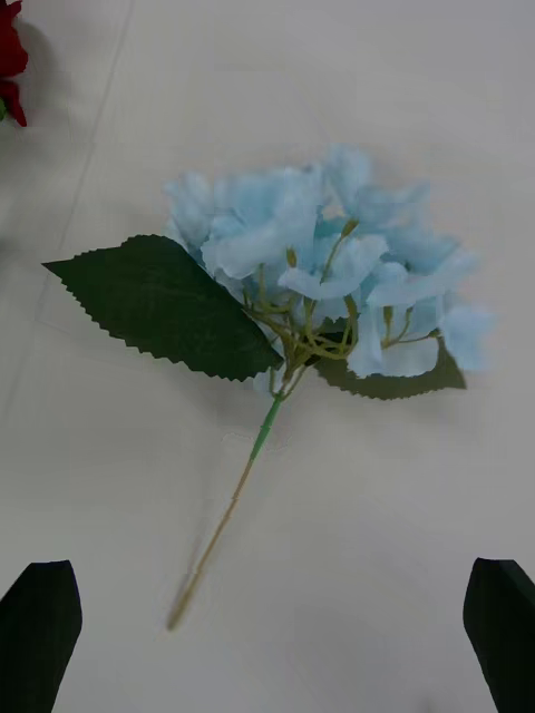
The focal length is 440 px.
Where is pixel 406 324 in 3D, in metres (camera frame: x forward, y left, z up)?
(0.181, -0.060, 0.014)

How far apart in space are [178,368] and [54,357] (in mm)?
82

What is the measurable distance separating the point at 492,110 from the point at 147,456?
0.289m

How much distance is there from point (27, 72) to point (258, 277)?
19.9 centimetres

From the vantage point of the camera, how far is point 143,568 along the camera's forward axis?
30.1 centimetres

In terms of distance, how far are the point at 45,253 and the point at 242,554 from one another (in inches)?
9.15

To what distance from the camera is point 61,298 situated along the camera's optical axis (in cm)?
27.3

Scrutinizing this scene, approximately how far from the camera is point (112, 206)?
0.262 meters

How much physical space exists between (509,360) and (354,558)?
16.0 cm

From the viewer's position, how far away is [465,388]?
265 millimetres

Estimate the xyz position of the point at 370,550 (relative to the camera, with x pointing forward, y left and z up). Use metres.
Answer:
(0.287, -0.072, -0.127)

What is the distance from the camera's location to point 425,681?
30.0 centimetres

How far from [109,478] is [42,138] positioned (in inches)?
8.49

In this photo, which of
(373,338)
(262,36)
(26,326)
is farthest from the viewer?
(26,326)

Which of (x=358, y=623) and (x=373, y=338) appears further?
(x=358, y=623)

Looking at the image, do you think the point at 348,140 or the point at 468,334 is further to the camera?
the point at 348,140

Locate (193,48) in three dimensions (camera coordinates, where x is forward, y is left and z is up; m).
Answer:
(0.244, 0.039, 0.175)

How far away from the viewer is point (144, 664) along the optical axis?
12.35 inches

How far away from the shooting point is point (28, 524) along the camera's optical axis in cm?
30.1

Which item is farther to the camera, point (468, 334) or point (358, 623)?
point (358, 623)

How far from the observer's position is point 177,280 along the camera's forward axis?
19.5 cm

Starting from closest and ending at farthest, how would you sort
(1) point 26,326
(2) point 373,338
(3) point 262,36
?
(2) point 373,338 → (3) point 262,36 → (1) point 26,326

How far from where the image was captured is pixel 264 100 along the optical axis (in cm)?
24.6
